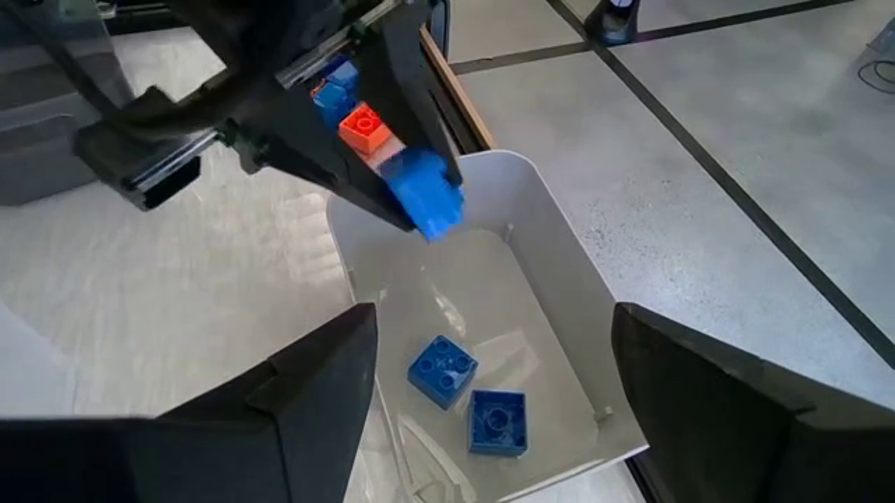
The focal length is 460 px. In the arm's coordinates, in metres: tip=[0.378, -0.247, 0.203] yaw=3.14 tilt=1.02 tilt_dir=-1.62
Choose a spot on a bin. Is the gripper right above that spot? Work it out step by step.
Bin: pixel (561, 266)
Where the gripper would land: (438, 487)
Offset right in the picture ≈ 0.073 m
Offset up in the picture ≈ 0.118 m
Picture right, in the arm's axes = (cos(yaw), sin(yaw)) = (cos(3.14), sin(3.14)) = (-1.000, 0.002)
Picture up, in the arm's axes = (-sin(yaw), cos(yaw)) = (-0.002, -1.000)
Move = offset right × picture right + offset up × picture up = 0.073 × (-1.000, 0.002) + 0.118 × (-0.002, -1.000) = (-0.073, -0.118) m
Target = tip + move = (0.378, -0.247) + (-0.073, -0.118) = (0.305, -0.365) m
Length of the move = √((-0.073)² + (-0.118)²) = 0.139 m
Lined up (within 0.02 m)? 0.139 ≥ 0.02, so no
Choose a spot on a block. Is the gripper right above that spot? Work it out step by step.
Block: pixel (425, 196)
Where the gripper would land: (438, 487)
Offset right in the picture ≈ -0.016 m
Offset up in the picture ≈ 0.082 m
Picture right, in the arm's axes = (cos(yaw), sin(yaw)) = (cos(3.14), sin(3.14)) = (-1.000, 0.002)
Picture up, in the arm's axes = (-sin(yaw), cos(yaw)) = (-0.002, -1.000)
Move = offset right × picture right + offset up × picture up = -0.016 × (-1.000, 0.002) + 0.082 × (-0.002, -1.000) = (0.016, -0.082) m
Target = tip + move = (0.378, -0.247) + (0.016, -0.082) = (0.394, -0.329) m
Length of the move = √(0.016² + (-0.082)²) = 0.084 m
Lined up (within 0.02 m)? 0.084 ≥ 0.02, so no
